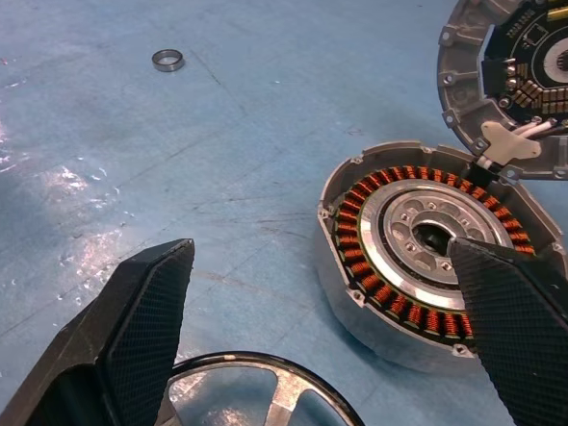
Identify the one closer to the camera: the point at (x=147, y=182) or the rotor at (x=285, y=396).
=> the rotor at (x=285, y=396)
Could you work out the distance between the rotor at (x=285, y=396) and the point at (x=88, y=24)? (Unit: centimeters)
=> 27.4 cm
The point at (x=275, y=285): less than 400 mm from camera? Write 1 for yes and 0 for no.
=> 1
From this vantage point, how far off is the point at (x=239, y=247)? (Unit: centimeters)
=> 16.9 cm
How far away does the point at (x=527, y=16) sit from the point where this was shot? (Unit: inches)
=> 5.6 in
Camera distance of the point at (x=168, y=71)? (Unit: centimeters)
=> 23.9 cm
